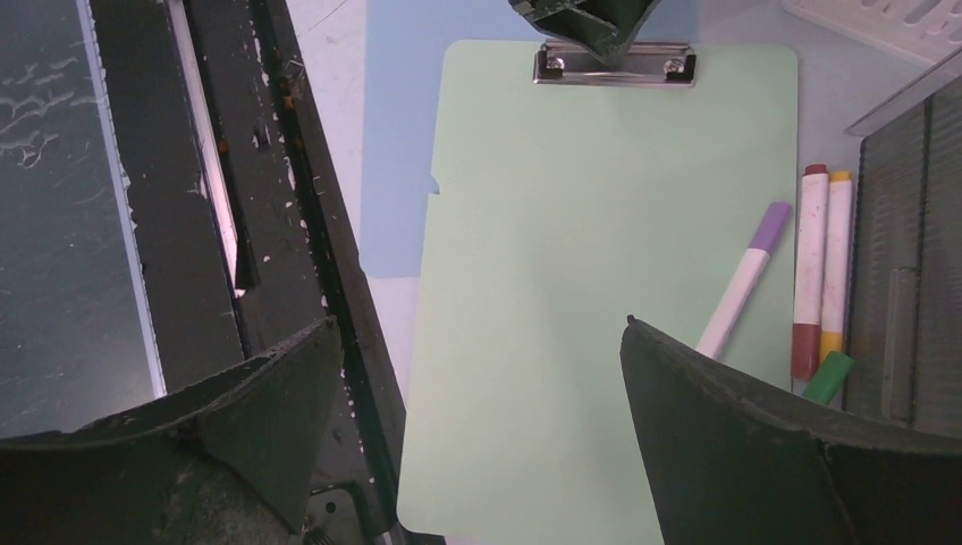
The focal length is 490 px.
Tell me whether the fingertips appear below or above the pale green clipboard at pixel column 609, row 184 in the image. below
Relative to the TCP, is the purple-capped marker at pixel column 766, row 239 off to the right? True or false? true
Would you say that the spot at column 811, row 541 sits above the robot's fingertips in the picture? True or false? false
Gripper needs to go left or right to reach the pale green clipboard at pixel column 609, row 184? right
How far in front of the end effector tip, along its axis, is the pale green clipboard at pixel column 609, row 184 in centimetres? about 15.0cm
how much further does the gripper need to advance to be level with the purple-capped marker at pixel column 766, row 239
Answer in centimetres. about 11.0cm
